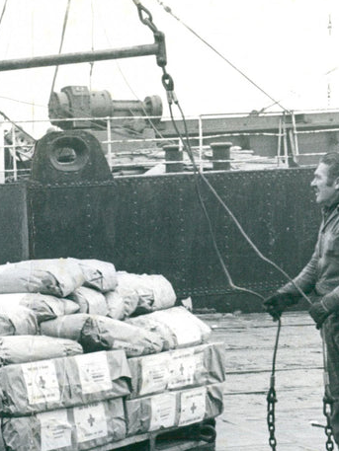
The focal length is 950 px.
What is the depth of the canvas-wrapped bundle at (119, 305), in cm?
782.4
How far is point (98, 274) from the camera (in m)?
7.73
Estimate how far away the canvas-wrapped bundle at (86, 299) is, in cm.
748.0
